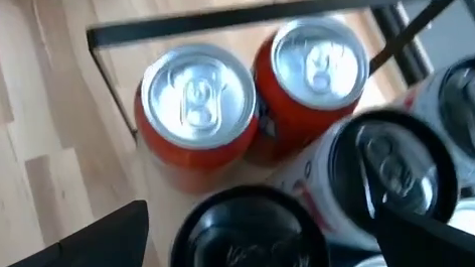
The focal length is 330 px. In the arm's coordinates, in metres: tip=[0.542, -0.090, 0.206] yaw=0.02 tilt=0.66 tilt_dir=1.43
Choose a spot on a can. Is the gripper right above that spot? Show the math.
Can: at (195, 99)
Spot straight below the gripper: (222, 239)
Error right in the image ≈ -0.028 m
Error up in the image ≈ 0.058 m
Image right, in the arm's axes = (cos(yaw), sin(yaw)) = (cos(0.02), sin(0.02)) = (1.000, 0.020)
Image up, in the arm's axes = (-sin(yaw), cos(yaw)) = (-0.020, 1.000)
Move = error right * image right + error up * image up = -0.028 * (1.000, 0.020) + 0.058 * (-0.020, 1.000) = (-0.029, 0.057) m
New position = tip + move = (0.542, -0.090) + (-0.029, 0.057) = (0.513, -0.033) m
Length of the move = sqrt((-0.029)^2 + 0.057^2) = 0.064 m
Lined up (within 0.02 m)? 0.064 >= 0.02, so no
